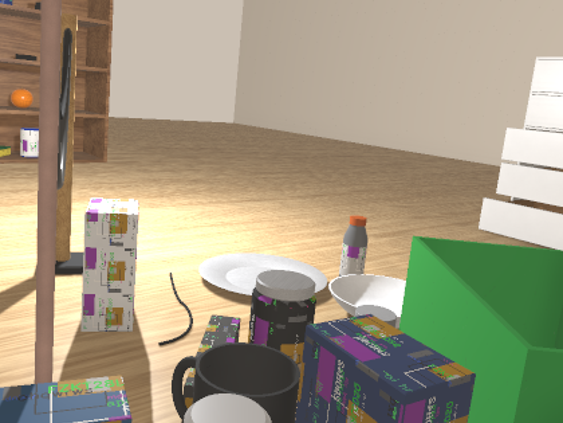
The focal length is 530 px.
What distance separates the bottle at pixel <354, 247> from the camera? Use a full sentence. The camera's distance to the bottle at pixel <354, 247> comes out to 95.7 cm.
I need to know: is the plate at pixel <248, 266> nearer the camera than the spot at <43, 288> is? no
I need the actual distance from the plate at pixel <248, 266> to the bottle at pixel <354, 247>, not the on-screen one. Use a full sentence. The distance separating the plate at pixel <248, 266> and the bottle at pixel <354, 247> is roughly 20.3 cm.
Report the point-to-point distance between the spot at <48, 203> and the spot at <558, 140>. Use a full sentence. The real-world distance between the spot at <48, 203> and the spot at <558, 140> is approximately 135.9 cm.
